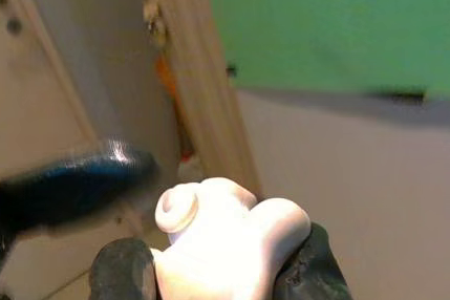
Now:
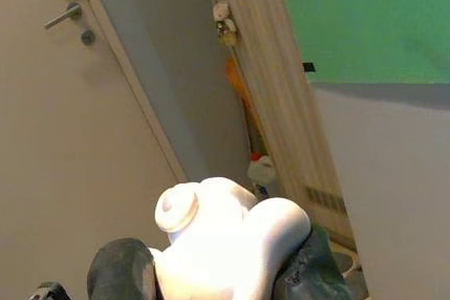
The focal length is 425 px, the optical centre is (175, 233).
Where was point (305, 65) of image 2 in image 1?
[228, 70]
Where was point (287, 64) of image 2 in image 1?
[213, 66]
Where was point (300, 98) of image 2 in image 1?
[226, 100]
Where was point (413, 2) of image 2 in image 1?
[322, 14]
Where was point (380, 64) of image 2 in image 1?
[295, 70]
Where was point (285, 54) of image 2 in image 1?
[212, 57]
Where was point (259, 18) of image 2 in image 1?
[188, 20]
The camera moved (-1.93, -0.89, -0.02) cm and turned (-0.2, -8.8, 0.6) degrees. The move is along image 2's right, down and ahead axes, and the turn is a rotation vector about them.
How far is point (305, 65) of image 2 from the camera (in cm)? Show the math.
Same point in image 1: (228, 70)
Lens distortion: small
With the camera's turn undone = (228, 70) rotated by (0.2, 8.8, -0.6) degrees = (294, 62)
Disparity in x = 294 - 305 = -11 px
Pixels from centre = 294 - 175 = 119 px
Depth = (focal length * move right - pixels from centre * move ahead) / disparity = (425 * (-1.93) - 119 * (-0.02)) / (-11) = (-820.25 - (-2.38)) / (-11) = -817.87 / (-11) = 74.4 cm
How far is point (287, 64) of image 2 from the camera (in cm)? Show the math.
Same point in image 1: (213, 66)
Lens distortion: small
With the camera's turn undone = (213, 66) rotated by (0.2, 8.8, -0.6) degrees = (279, 59)
Disparity in x = 279 - 287 = -8 px, too small to triangulate
Estimated depth: about 96.9 cm
